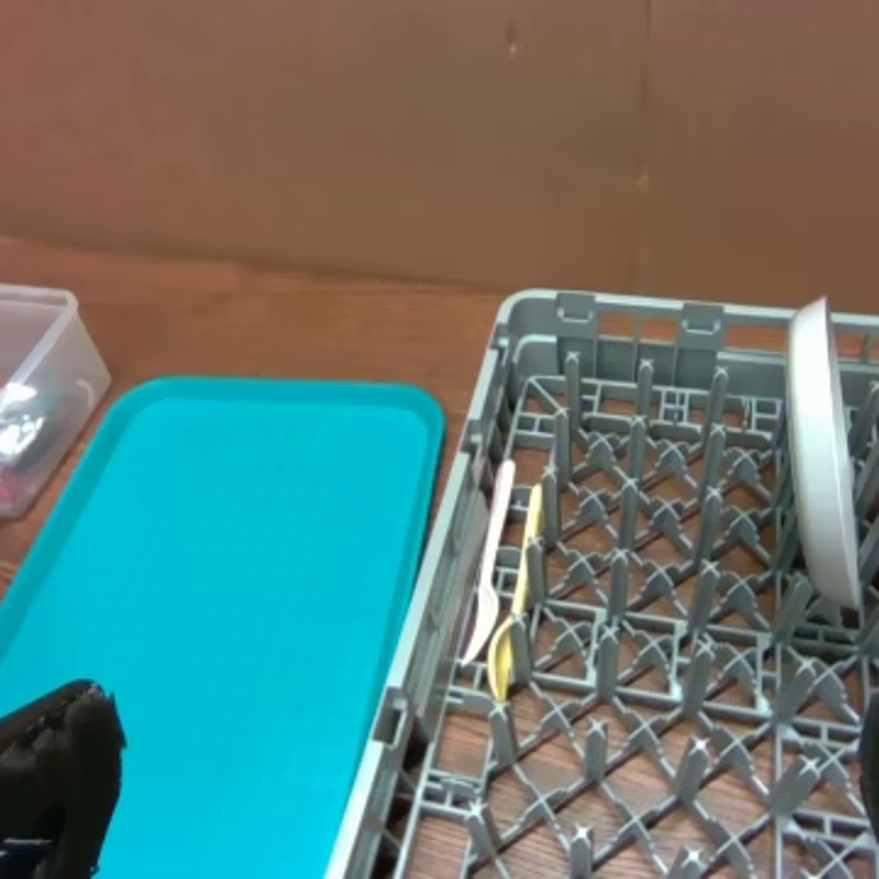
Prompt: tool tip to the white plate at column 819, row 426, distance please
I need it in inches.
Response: I'd put it at 13.4 in.

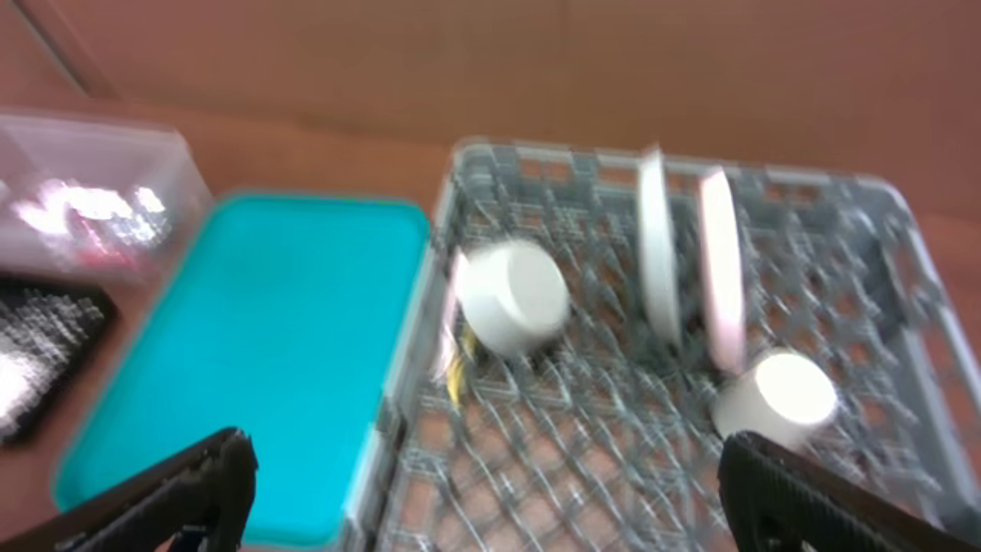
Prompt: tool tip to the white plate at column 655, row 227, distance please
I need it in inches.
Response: I'd put it at 13.2 in.

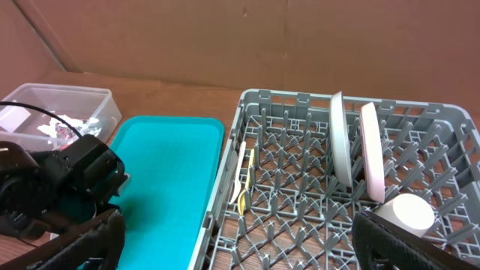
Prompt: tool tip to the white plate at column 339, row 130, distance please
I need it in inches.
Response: I'd put it at 13.4 in.

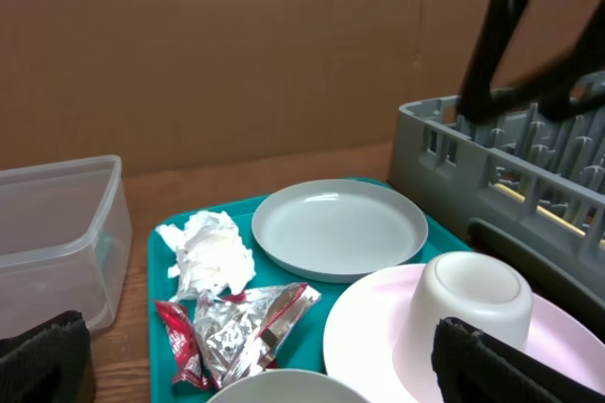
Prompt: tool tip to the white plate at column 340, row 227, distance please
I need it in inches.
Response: I'd put it at 13.2 in.

